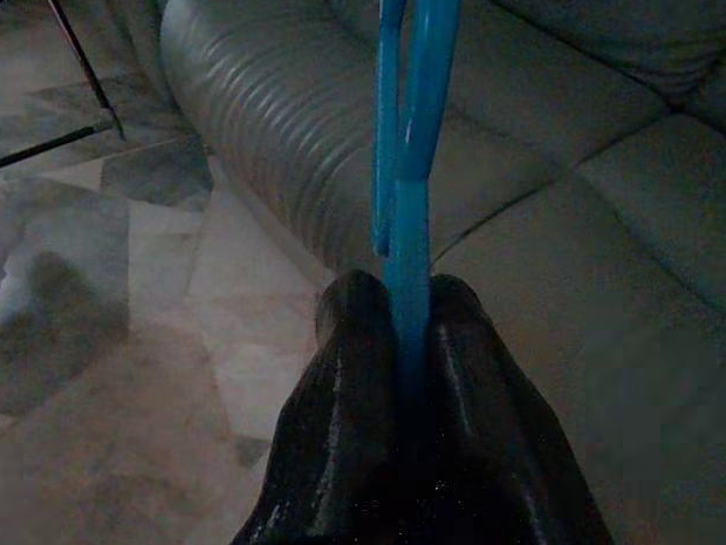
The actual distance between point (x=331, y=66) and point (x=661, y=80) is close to 0.444 m.
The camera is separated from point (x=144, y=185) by 0.946 m.
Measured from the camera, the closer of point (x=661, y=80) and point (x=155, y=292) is point (x=661, y=80).
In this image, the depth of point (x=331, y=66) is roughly 0.509 m.
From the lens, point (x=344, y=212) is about 0.455 m away.
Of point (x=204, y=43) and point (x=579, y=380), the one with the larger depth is point (x=204, y=43).
